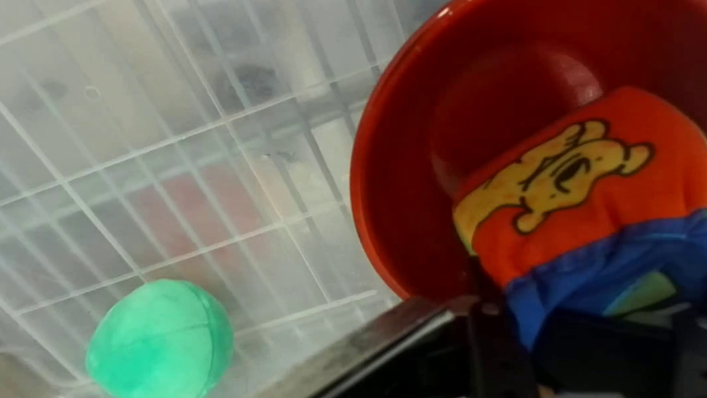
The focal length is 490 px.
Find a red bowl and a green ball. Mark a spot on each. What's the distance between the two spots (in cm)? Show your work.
Red bowl: pixel (506, 61), depth ≈ 19.7 cm
Green ball: pixel (159, 348), depth ≈ 22.1 cm
Gap in the image plane ≈ 19.6 cm
Depth gap = 22.1 − 19.7 = 2.4 cm
Distance = √(gap in the image plane² + depth gap²) = √(19.6² + 2.4²) = 19.7 cm
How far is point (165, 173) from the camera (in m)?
0.23
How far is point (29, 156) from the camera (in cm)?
22.2
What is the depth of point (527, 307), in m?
0.12
